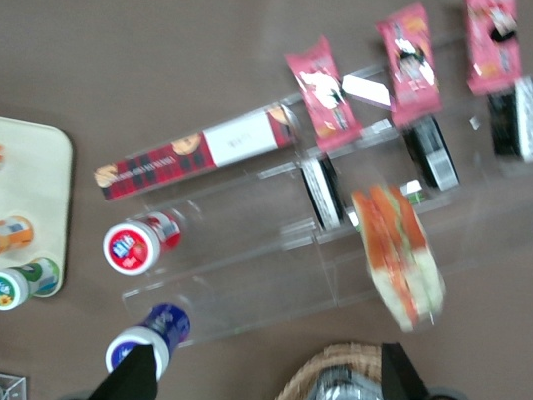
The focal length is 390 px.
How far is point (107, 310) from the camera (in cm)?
60.4
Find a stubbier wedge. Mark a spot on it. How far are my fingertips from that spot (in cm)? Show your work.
Where the fingertips would meet: at (272, 347), depth ~ 15.5 cm
Stubbier wedge: at (399, 252), depth ~ 30.1 cm
Ahead = object depth - fingertip depth = 30.1 - 15.5 = 14.6 cm
Right of the fingertips ~ 9.1 cm
Down from the fingertips ~ -2.4 cm
Total distance = sqrt(ahead**2 + right**2 + down**2) = sqrt(14.6**2 + 9.1**2 + (-2.4)**2) = 17.4 cm
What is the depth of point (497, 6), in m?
0.429
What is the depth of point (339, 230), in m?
0.418
